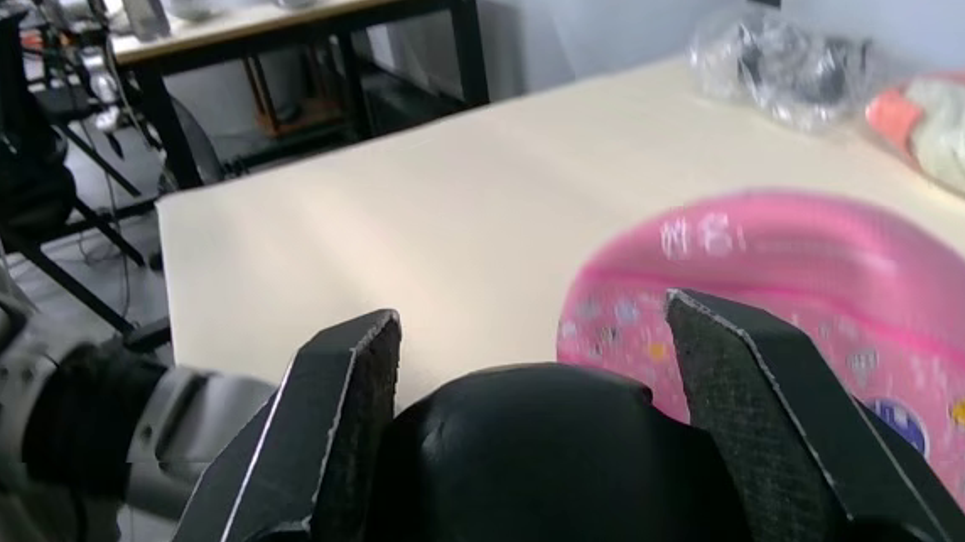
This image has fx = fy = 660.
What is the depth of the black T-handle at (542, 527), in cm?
7.2
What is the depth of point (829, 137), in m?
0.611
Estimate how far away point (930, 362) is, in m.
0.190
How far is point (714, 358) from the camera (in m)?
0.081
